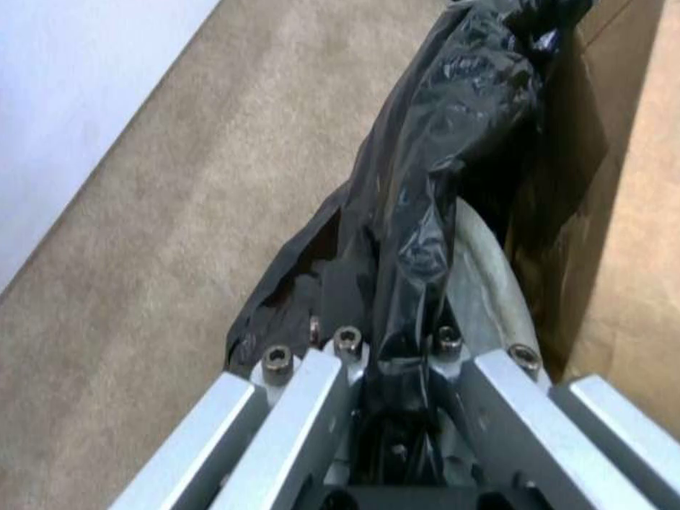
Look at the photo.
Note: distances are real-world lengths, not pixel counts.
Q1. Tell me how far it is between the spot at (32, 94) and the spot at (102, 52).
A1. 11.3 centimetres

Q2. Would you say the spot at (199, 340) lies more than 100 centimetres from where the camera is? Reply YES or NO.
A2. NO

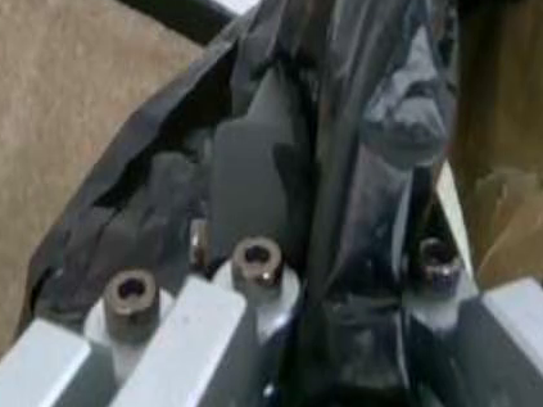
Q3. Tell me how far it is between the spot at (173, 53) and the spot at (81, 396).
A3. 63.9 centimetres

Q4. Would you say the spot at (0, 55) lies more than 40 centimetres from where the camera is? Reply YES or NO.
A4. YES

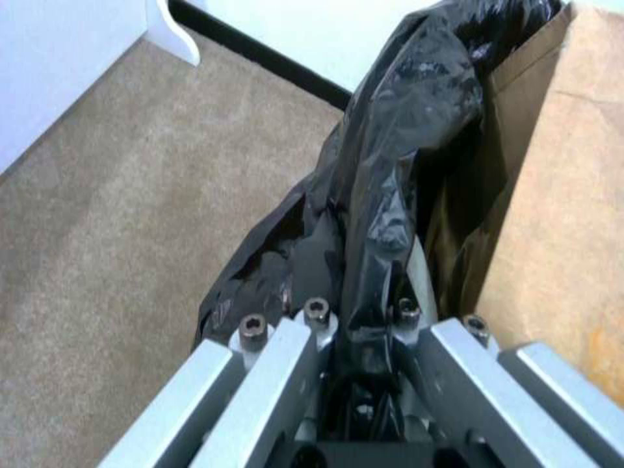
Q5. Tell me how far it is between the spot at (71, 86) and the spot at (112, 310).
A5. 35.9 centimetres

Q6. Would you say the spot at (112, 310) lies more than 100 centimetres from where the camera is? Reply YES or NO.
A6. NO

